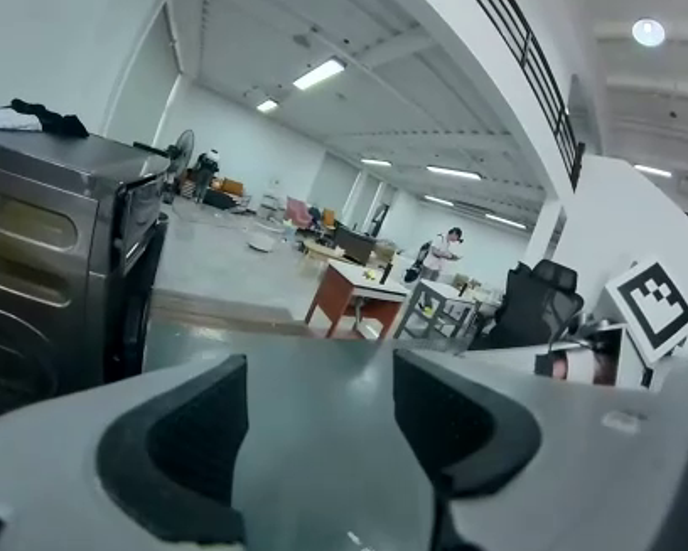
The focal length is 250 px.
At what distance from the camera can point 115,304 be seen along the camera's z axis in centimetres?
33.0

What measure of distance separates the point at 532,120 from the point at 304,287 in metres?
3.382

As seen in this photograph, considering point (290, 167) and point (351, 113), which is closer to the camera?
point (351, 113)

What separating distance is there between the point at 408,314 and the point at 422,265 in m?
1.617

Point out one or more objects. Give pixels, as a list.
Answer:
- washing machine [7, 260]

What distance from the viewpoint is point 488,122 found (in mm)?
2612

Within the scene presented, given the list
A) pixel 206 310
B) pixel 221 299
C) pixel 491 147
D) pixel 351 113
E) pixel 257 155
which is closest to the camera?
pixel 206 310

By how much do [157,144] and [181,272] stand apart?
13.813 ft

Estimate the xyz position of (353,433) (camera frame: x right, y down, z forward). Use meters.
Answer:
(0.054, 0.750, 1.135)

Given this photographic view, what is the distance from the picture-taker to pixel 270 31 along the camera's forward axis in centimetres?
211.5

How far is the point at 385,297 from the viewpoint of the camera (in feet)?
6.554

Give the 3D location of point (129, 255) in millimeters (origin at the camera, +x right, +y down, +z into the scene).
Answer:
(-320, -20, 304)

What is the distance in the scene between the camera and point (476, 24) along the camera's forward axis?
1.318 meters

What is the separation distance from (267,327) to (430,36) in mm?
2648

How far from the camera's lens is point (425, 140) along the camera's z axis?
3.848 meters

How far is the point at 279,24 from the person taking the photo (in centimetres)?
196.1

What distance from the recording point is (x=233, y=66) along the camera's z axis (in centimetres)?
335.3

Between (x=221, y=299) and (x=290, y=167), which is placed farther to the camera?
(x=290, y=167)
